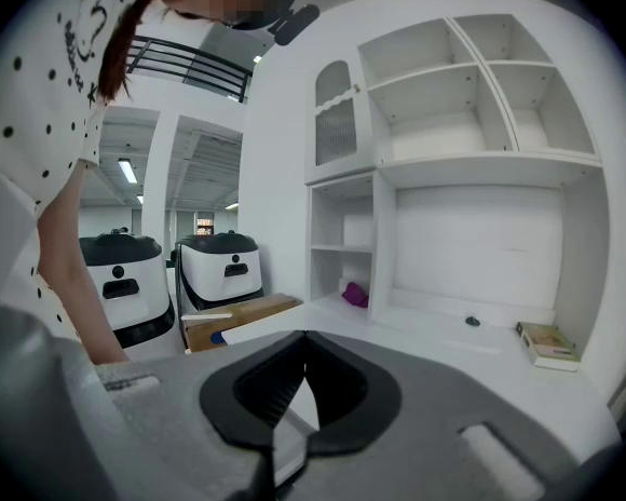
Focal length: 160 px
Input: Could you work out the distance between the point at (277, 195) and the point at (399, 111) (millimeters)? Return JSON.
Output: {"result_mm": 908}
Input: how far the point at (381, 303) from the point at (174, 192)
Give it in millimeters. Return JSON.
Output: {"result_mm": 5392}
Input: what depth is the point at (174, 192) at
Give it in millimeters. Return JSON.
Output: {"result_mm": 3558}
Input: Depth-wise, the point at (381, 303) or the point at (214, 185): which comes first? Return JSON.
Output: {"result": "point at (381, 303)"}
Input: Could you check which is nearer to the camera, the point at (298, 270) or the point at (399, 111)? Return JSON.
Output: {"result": "point at (399, 111)"}
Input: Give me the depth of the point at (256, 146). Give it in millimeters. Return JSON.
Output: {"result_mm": 1383}
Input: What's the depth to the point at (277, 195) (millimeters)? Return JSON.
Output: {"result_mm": 1151}
